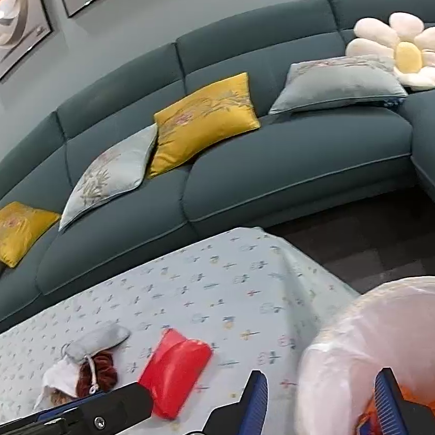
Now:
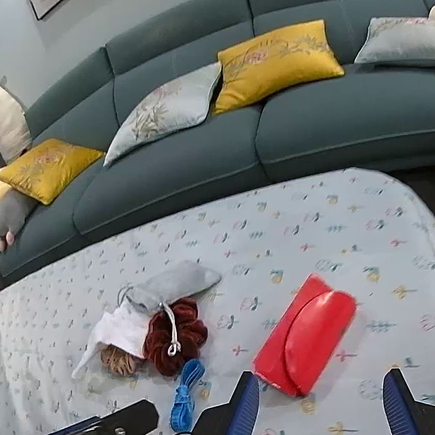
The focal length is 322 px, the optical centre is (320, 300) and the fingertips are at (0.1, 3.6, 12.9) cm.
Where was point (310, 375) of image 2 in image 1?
[173, 403]
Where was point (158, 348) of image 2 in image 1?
[84, 389]
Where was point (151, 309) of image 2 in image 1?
[79, 360]
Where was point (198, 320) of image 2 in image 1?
[111, 367]
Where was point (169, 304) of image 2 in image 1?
[91, 356]
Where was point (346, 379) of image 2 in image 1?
[201, 406]
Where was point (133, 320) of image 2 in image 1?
[69, 370]
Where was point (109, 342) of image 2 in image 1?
[53, 386]
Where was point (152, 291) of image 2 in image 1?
[80, 347]
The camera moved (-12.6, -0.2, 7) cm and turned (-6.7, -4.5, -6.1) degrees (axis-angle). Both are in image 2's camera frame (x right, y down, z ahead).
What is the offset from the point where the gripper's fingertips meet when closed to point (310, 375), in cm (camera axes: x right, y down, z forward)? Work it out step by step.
Match in image 1: (173, 403)
Lens distortion: too large to triangulate
Depth ≈ 23.9 cm
Right of the camera = (x − centre x) × depth ÷ focal length = (310 − 320) × 23.9 ÷ 322 = -0.7 cm
Down from the camera = (y − centre y) × depth ÷ focal length = (375 − 300) × 23.9 ÷ 322 = 5.6 cm
Offset = (right, down, depth) − fingertips = (-0.7, 5.6, 23.9) − (0.1, 3.6, 12.9) = (-0.8, 2.0, 11.0) cm
Between the fingers? no
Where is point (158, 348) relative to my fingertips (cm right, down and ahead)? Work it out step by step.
Match in image 1: (84, 389)
Lens distortion: too large to triangulate
Depth ≈ 27.7 cm
Right of the camera ≈ -15.6 cm
Down from the camera ≈ 4.6 cm
Offset = (right, down, depth) − fingertips = (-15.6, 4.6, 27.7) − (0.1, 3.6, 12.9) = (-15.7, 1.0, 14.8) cm
Between the fingers? no
